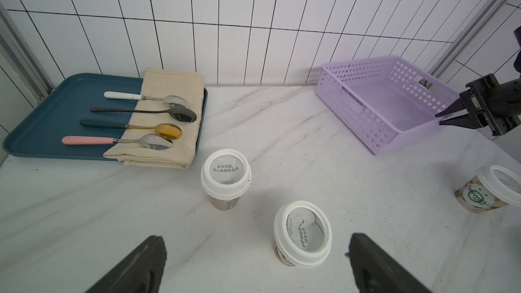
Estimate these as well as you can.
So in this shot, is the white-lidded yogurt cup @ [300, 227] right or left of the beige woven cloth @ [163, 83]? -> right
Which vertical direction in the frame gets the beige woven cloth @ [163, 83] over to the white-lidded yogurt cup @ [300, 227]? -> down
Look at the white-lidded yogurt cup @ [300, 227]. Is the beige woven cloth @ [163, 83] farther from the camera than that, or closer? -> farther
